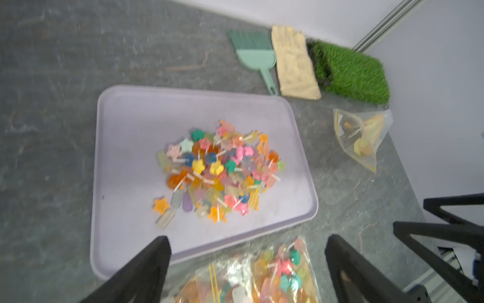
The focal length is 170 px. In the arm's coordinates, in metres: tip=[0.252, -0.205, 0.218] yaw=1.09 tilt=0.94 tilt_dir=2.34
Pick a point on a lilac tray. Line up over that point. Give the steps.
Lilac tray: at (147, 118)
Where the gripper would land: (192, 233)
Offset right in the image ≈ -0.096 m
Offset up in the image ≈ 0.171 m
Image right, in the arm's axes = (cos(yaw), sin(yaw)) = (cos(1.09), sin(1.09)) = (0.462, 0.887)
Image up, in the arm's axes = (-sin(yaw), cos(yaw)) = (-0.887, 0.462)
Move = offset right · image right + offset up · image up = -0.096 · (0.462, 0.887) + 0.171 · (-0.887, 0.462) = (-0.196, -0.006) m
Goal = tip + move = (0.252, -0.205) + (-0.196, -0.006) = (0.056, -0.211) m
Distance to move = √((-0.196)² + (-0.006)²) = 0.196 m
Lined up before moving (within 0.02 m)? 0.196 ≥ 0.02, so no
